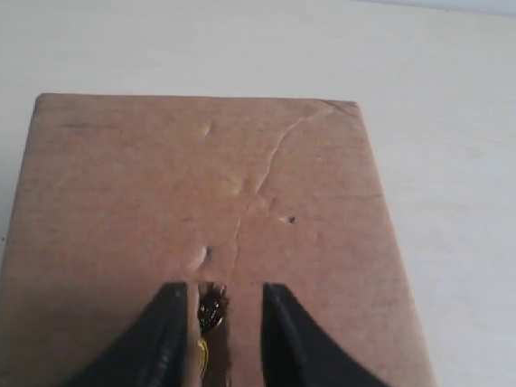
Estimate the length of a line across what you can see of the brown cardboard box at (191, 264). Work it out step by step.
Real size ≈ 13.2 cm
Edge pixels: (4, 261), (402, 268)
Size in the image = √((402 − 4)² + (268 − 261)²) = 398 px
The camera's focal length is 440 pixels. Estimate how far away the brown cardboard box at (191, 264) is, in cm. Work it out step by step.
Distance from the camera = focal length × real size / size in the image = 440 × 13.2 / 398 = 14.6 cm
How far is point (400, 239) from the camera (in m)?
0.28
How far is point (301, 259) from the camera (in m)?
0.15
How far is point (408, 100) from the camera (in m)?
0.35
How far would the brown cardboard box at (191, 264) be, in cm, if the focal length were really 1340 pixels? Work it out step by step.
Distance from the camera = focal length × real size / size in the image = 1340 × 13.2 / 398 = 44.4 cm
